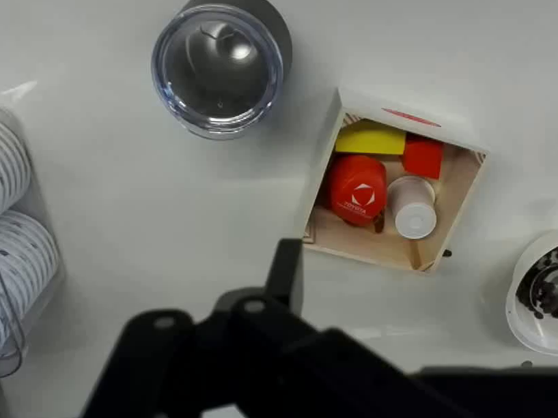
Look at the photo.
distance camera to the surface at (531, 157): 17.9 inches
distance camera to the surface at (554, 260): 19.3 inches
the surface at (218, 322) distance to camera: 4.7 inches
depth reading for the surface at (139, 294): 21.7 inches
depth of the surface at (177, 50): 13.1 inches
d(the surface at (249, 154), the surface at (139, 294)): 7.9 inches
